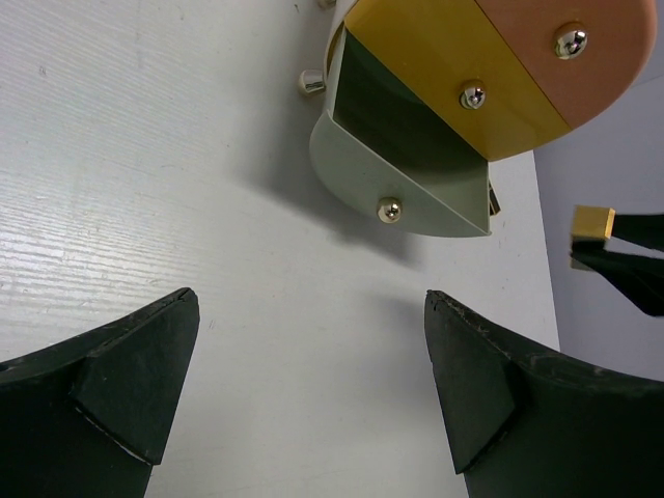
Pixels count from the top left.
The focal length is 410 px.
What's the forward offset of the smooth yellow drawer @ (439, 46) from the fingertips along the tool axis? I need it in mm.
The smooth yellow drawer @ (439, 46): 228 mm.

Should the TCP slide left or right to align with the smooth yellow drawer @ (439, 46)?
I'm going with right.

